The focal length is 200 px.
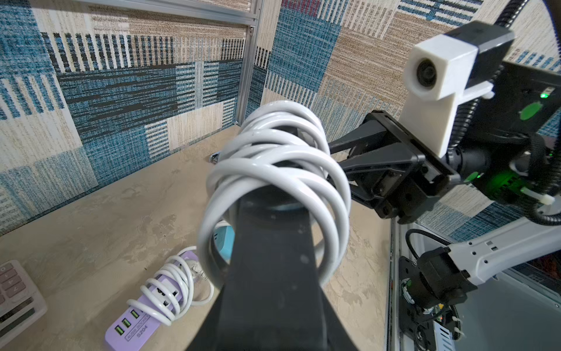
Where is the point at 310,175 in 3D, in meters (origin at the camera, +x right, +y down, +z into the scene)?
(0.019, 0.002, 0.093)

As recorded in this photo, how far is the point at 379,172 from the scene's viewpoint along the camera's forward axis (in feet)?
0.611

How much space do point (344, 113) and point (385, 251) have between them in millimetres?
426

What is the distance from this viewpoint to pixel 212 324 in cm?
7.0

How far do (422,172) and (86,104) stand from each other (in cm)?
56.9

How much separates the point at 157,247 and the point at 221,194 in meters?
0.407

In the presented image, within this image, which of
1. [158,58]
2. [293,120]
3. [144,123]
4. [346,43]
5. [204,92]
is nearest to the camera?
[293,120]

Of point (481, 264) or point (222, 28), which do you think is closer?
point (481, 264)

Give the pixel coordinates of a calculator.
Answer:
(15, 292)

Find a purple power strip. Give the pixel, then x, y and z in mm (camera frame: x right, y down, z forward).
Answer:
(134, 331), at (-182, 200, 261)

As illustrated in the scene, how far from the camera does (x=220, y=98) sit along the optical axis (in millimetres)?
732

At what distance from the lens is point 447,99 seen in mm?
149

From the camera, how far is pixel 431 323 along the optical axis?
0.440 meters

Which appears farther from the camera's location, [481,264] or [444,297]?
[444,297]

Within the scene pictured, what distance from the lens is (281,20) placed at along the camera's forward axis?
2.146 feet

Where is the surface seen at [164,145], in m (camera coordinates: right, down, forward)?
(-0.335, -0.073, 0.612)

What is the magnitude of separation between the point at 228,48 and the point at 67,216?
0.601 m

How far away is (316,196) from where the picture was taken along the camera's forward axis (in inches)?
3.53

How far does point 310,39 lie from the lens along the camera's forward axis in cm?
63.6
